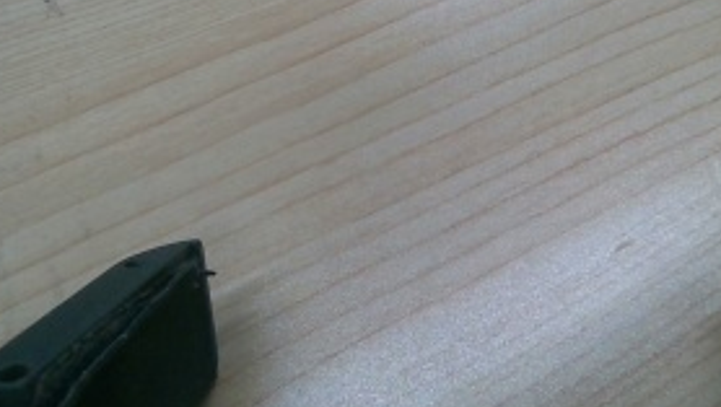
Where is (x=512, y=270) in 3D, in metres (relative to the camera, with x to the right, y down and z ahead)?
(0.028, 0.012, 0.100)

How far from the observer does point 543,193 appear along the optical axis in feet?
0.352

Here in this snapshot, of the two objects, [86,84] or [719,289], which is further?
[86,84]

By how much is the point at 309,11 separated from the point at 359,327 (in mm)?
78

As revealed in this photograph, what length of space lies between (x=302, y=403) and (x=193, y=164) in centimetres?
5.4

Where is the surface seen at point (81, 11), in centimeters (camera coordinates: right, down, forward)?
(-6.6, -4.6, 14.5)

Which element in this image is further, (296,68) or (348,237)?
(296,68)

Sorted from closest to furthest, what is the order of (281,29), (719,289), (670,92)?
(719,289)
(670,92)
(281,29)

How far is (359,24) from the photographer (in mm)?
134

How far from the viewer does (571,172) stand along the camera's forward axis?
4.28 inches

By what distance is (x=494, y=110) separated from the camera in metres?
0.118

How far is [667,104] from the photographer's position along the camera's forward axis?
11.4cm

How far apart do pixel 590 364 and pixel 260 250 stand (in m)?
0.063

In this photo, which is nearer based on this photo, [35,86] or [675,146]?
[675,146]

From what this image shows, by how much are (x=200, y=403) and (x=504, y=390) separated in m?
0.051

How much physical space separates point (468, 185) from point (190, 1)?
0.083 m

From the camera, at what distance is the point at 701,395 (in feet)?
0.281

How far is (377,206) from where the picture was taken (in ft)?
0.362

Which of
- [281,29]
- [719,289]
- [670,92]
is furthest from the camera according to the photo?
[281,29]

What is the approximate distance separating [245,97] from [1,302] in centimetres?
6.0

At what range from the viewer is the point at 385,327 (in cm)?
9.8

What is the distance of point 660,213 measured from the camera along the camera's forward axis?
102 millimetres

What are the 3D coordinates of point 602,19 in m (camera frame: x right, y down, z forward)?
(0.057, -0.043, 0.127)
